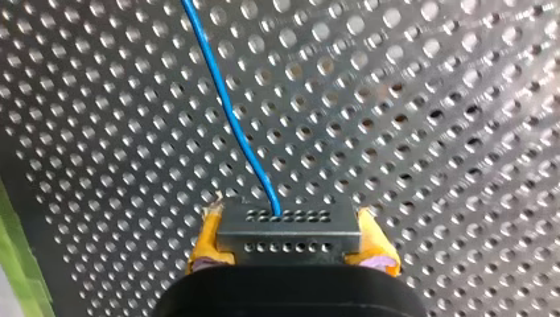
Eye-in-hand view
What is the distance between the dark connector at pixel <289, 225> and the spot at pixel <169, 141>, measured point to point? A straight line from the dark connector at pixel <289, 225> to the spot at pixel <169, 141> would be 19.1 cm long.
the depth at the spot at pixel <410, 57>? As far as I can tell, the spot at pixel <410, 57> is 22.7 cm from the camera.
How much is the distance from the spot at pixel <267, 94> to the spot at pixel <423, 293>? The real-world distance between the spot at pixel <267, 94> and the spot at pixel <423, 293> is approximately 17.9 cm.
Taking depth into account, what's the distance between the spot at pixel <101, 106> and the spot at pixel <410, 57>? The spot at pixel <410, 57> lies at a distance from the spot at pixel <101, 106> of about 21.1 cm.
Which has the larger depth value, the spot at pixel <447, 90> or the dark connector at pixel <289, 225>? Seen from the camera, of the spot at pixel <447, 90> and the dark connector at pixel <289, 225> the further one is the spot at pixel <447, 90>.
